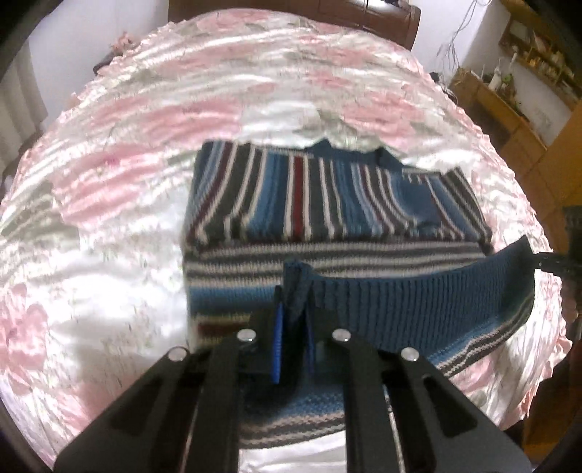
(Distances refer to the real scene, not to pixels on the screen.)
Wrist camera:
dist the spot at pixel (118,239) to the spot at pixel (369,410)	28.4 cm.
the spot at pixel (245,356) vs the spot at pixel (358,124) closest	The spot at pixel (245,356).
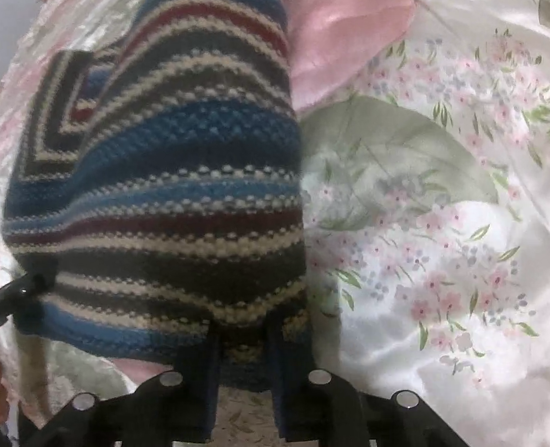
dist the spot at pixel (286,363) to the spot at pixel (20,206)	22.6 cm.
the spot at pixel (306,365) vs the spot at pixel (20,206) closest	The spot at pixel (306,365).
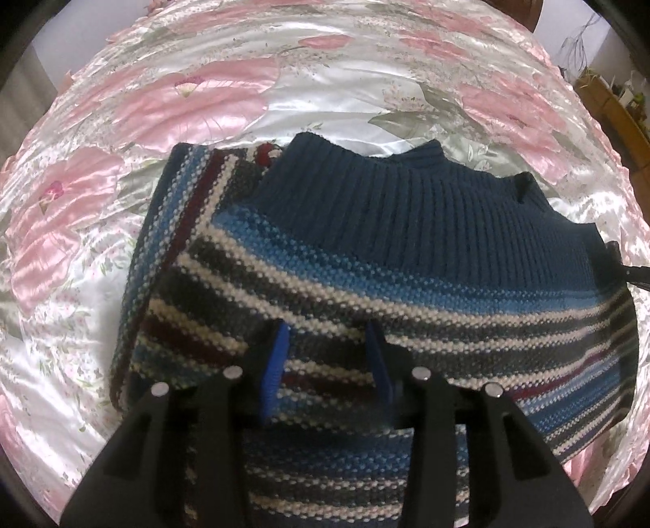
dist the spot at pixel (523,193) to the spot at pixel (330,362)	24.9 cm.
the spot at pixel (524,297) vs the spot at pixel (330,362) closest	The spot at pixel (330,362).
